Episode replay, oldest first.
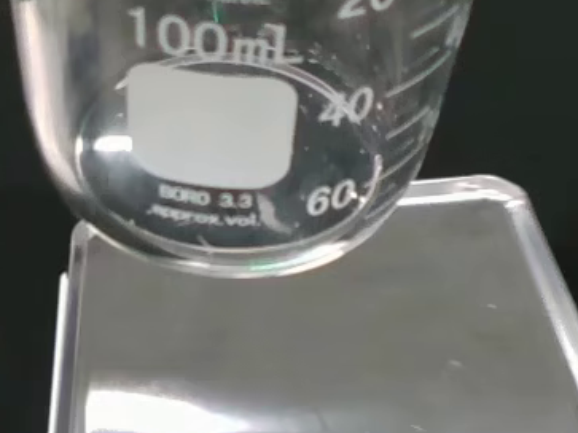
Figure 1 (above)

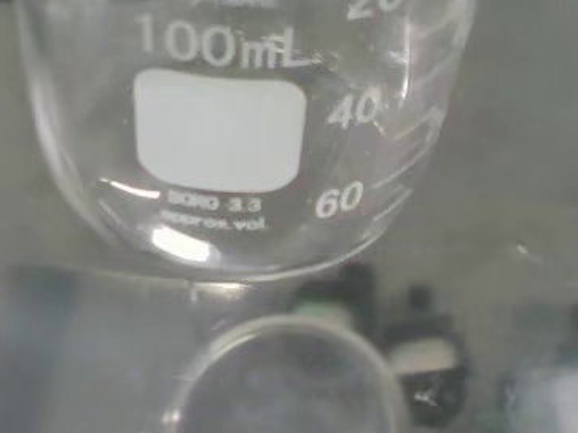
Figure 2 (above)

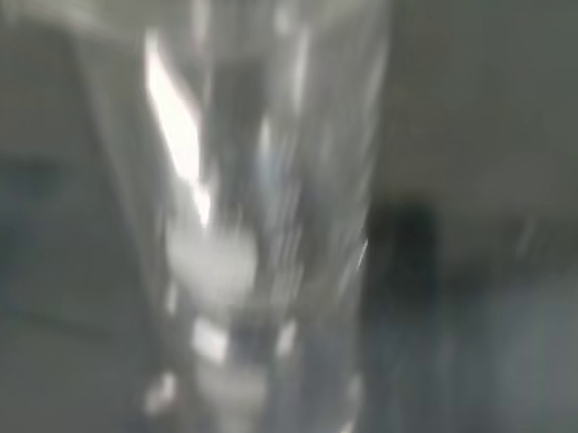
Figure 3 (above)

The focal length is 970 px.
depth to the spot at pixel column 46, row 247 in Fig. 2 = 17.5 centimeters.
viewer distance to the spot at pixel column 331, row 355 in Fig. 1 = 35.1 centimeters.
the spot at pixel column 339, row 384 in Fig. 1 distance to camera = 34.1 centimeters.
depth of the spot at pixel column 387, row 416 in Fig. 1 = 33.1 centimeters.
